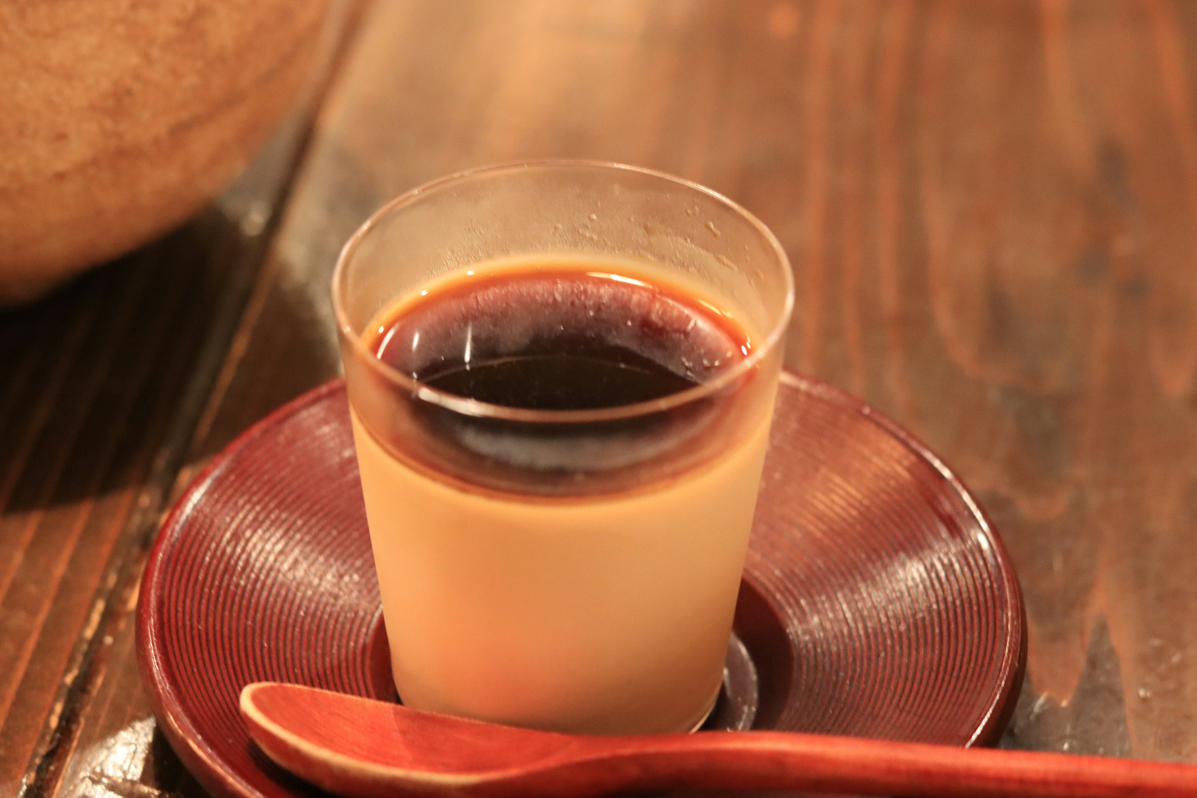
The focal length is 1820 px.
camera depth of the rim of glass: 23.8 centimetres
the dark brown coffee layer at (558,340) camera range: 28.1 centimetres
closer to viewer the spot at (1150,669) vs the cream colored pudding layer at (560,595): The cream colored pudding layer at (560,595)
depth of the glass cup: 24.6 centimetres
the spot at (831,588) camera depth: 30.4 centimetres
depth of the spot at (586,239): 30.0 centimetres
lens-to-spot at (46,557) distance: 32.6 centimetres
